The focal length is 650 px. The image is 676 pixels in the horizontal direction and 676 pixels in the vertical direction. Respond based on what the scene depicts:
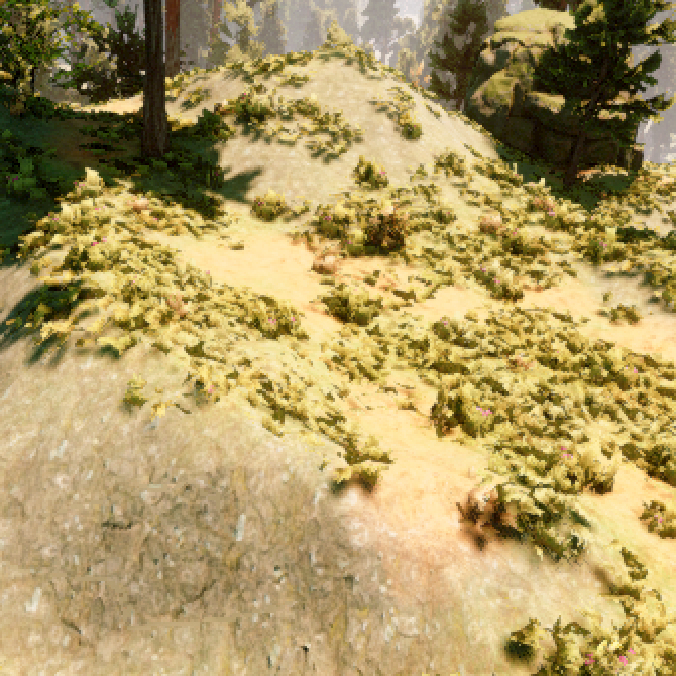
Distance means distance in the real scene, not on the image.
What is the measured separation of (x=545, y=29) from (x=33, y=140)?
15.7 metres

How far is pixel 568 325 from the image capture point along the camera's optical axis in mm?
10222

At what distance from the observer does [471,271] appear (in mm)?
11265

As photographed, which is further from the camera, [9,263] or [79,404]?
[9,263]

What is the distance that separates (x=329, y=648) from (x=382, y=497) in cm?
125

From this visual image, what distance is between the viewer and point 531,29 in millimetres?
20195

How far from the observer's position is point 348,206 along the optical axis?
12.2m

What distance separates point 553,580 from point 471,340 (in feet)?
13.9

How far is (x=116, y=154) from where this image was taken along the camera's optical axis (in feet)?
40.0

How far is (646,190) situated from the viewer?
17.3 metres

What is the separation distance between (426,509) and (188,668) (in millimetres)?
2371

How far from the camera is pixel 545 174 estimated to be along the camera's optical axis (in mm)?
18136

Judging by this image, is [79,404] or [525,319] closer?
[79,404]

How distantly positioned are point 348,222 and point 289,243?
1206mm

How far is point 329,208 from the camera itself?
12.2m

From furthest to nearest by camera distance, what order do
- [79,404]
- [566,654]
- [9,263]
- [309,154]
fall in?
[309,154] > [9,263] > [79,404] > [566,654]

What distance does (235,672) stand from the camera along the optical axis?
523cm

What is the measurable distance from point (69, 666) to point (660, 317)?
9.55m

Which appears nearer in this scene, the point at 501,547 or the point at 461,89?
the point at 501,547

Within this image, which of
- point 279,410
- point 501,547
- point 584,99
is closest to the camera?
point 501,547

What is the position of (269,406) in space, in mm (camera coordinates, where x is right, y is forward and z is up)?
(-671, 6216, -661)

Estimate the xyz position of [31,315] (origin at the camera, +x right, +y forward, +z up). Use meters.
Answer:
(-3.66, 7.60, 0.27)

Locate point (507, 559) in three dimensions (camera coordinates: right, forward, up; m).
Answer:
(1.42, 5.47, -1.87)
